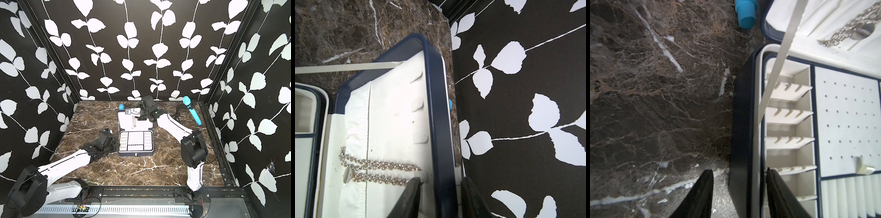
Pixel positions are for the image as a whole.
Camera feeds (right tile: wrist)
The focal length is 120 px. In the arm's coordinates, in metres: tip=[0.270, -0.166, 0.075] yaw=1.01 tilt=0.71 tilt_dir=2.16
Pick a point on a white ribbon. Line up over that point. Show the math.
White ribbon: pixel (779, 66)
Spot straight below the gripper: (723, 157)
Offset right in the image ≈ 0.015 m
Offset up in the image ≈ 0.071 m
Image right, in the arm's axes = (cos(yaw), sin(yaw)) = (cos(1.01), sin(1.01)) = (0.532, 0.847)
Image up, in the arm's axes = (-sin(yaw), cos(yaw)) = (-0.847, 0.532)
Move = offset right · image right + offset up · image up = 0.015 · (0.532, 0.847) + 0.071 · (-0.847, 0.532) = (-0.052, 0.050) m
New position = tip + move = (0.270, -0.166) + (-0.052, 0.050) = (0.218, -0.116) m
Length of the move = √((-0.052)² + 0.050²) = 0.072 m
Lined up already (within 0.02 m)? 0.072 ≥ 0.02, so no
